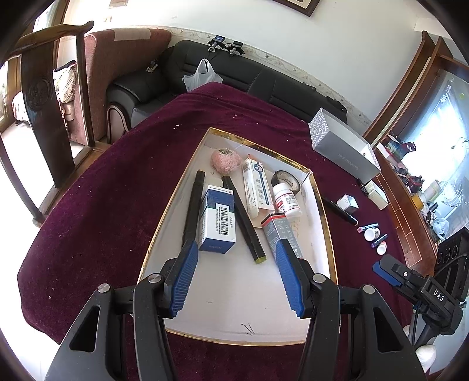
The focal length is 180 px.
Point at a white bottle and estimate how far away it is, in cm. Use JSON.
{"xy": [285, 202], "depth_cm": 27.1}
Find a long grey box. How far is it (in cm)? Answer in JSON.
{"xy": [333, 139], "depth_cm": 49.6}
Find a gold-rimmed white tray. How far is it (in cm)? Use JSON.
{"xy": [236, 302], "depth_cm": 17.8}
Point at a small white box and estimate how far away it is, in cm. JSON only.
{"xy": [377, 195], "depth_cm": 52.1}
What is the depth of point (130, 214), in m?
0.192
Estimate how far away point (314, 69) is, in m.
1.269
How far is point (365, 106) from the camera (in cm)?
138.6
